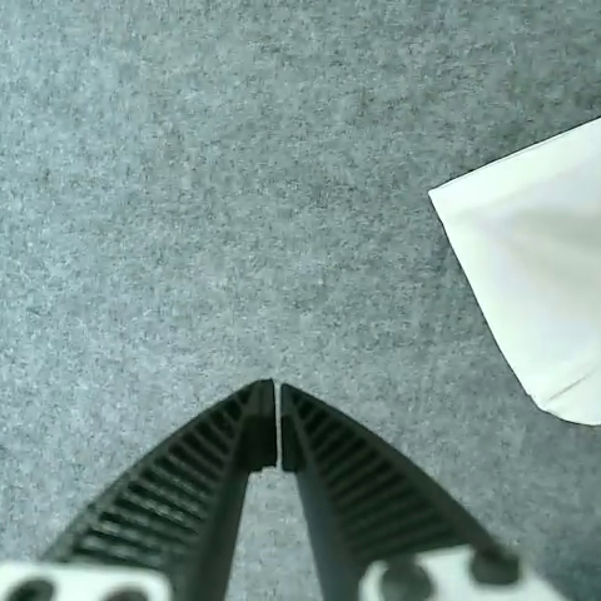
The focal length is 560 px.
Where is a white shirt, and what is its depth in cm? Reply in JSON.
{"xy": [584, 277], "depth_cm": 24.0}
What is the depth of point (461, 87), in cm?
26.8
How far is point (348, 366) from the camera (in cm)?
27.9
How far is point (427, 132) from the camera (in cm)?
27.1
